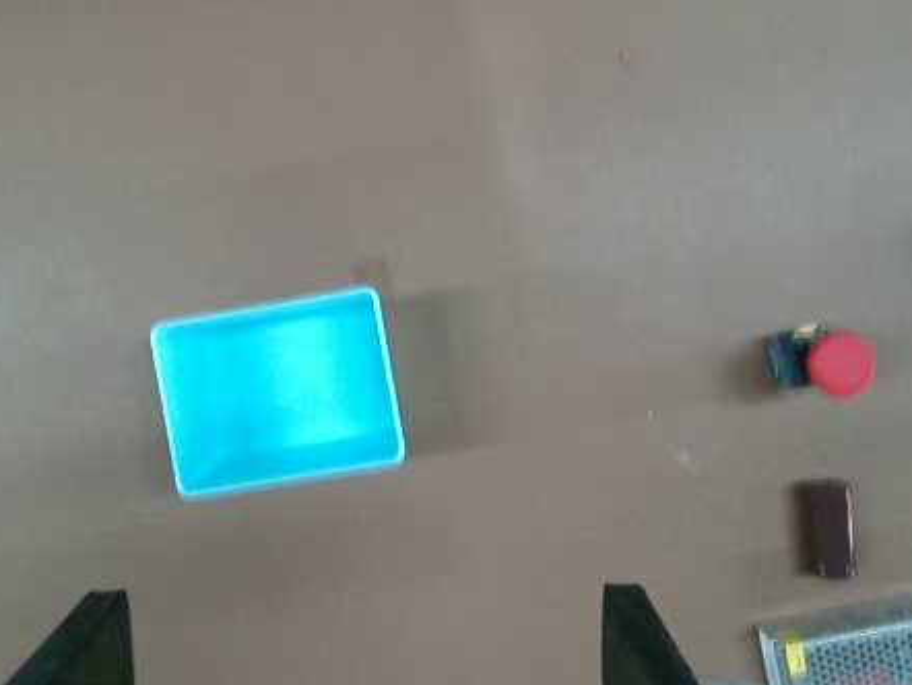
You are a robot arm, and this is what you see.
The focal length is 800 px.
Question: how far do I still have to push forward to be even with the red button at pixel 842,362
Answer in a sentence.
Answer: In the pointing direction, the distance still to close between the jaws and the red button at pixel 842,362 is 308 millimetres.

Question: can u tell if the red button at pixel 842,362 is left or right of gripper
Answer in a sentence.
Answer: To center on the red button at pixel 842,362, the arm must translate right.

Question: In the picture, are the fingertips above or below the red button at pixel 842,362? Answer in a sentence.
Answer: In the picture, the fingertips are below the red button at pixel 842,362.

